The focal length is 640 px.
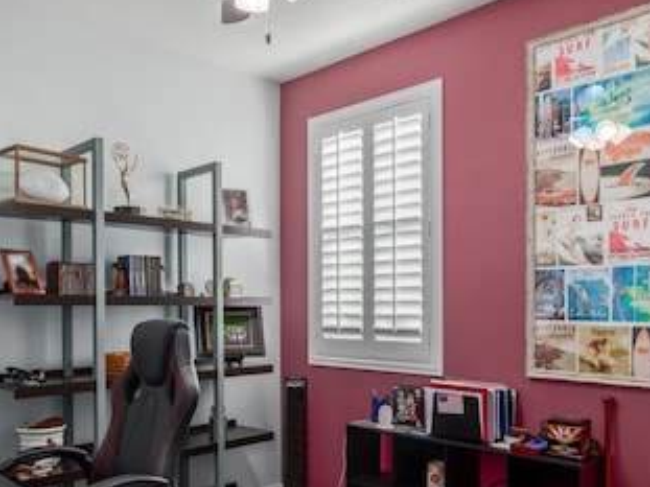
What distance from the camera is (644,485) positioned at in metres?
2.83

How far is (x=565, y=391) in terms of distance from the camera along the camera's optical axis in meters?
3.07

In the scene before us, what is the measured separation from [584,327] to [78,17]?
2.98 m

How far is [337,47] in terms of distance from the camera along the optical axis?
3.93 m

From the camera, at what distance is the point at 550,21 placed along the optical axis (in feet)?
10.7

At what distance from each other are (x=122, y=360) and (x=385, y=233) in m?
1.65

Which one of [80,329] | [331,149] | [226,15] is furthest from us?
[331,149]

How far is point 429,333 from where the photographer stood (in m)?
3.58

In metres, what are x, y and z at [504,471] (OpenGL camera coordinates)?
(0.88, -1.14, -3.19)

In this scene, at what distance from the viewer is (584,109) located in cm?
310

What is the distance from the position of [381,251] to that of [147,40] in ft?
5.99

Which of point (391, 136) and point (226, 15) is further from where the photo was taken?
point (391, 136)

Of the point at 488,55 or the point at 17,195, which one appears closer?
the point at 17,195

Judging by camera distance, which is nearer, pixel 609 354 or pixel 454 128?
pixel 609 354

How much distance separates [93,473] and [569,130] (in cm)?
257

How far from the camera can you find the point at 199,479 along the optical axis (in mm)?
3758

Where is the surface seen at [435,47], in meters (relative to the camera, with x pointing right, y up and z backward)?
(0.59, 1.06, -3.69)

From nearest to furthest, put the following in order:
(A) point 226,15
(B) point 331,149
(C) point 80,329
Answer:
(A) point 226,15 → (C) point 80,329 → (B) point 331,149

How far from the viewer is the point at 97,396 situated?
293 cm

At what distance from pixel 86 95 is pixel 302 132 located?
1444 millimetres

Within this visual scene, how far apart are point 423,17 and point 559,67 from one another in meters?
0.80

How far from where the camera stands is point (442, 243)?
140 inches

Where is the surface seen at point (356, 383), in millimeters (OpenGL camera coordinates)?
(181, -865, -3897)
